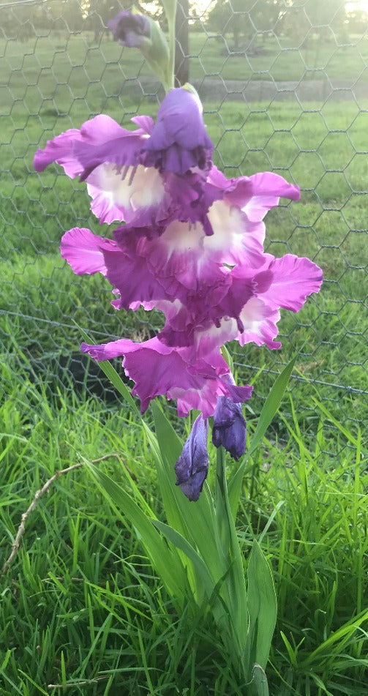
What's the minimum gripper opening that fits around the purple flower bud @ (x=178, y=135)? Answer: approximately 4.9 centimetres
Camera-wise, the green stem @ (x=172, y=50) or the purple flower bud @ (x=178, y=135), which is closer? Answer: the purple flower bud
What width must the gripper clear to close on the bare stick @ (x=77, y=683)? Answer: approximately 0.6 centimetres
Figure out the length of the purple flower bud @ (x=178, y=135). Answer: approximately 7.1 centimetres
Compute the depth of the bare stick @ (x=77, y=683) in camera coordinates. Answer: approximately 128.5 centimetres
